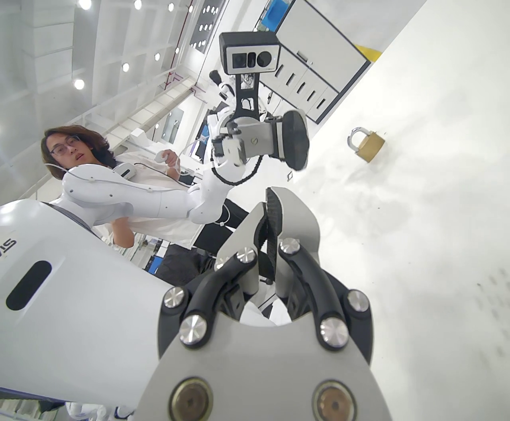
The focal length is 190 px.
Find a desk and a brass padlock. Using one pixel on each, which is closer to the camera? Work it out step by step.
Desk: pixel (438, 207), depth ≈ 20.6 cm
Brass padlock: pixel (367, 145), depth ≈ 32.3 cm
Depths: 20.6 < 32.3
Closer to the camera: desk
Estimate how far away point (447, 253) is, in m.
0.180
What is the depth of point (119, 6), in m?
3.021
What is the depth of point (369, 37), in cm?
223.1
